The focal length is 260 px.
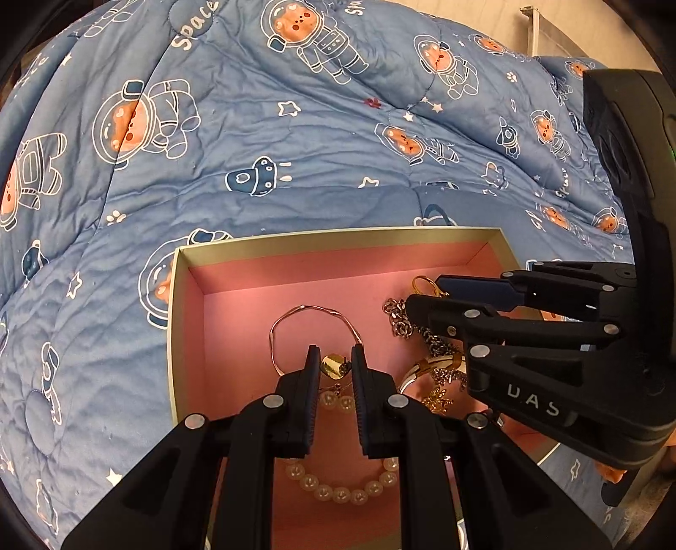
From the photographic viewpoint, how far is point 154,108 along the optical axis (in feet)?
0.47

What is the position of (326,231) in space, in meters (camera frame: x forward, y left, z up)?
(0.121, 0.005, 0.025)

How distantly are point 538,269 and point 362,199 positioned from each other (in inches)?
5.73

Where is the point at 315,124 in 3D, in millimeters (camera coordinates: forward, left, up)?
(232, 22, 166)

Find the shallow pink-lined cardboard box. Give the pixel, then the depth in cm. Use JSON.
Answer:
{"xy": [186, 304], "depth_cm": 10.9}

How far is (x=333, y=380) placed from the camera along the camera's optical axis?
133mm

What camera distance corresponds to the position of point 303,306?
0.496 ft

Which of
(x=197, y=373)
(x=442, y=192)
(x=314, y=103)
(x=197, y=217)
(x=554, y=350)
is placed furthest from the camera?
(x=314, y=103)

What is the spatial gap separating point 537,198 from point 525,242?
194 mm

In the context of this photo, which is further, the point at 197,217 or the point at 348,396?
the point at 197,217

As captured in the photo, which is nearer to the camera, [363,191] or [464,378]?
[464,378]

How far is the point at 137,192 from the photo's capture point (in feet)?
0.54

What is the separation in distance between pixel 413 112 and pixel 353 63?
0.11m

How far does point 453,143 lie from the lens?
0.958 feet

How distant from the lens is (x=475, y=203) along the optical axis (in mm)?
205

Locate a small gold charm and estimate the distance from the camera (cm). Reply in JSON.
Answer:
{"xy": [333, 367], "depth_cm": 12.2}

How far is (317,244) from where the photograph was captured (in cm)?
12.9

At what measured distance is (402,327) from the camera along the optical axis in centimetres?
15.5

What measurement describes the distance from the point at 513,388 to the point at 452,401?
95 mm

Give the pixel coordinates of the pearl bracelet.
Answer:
[342,495]
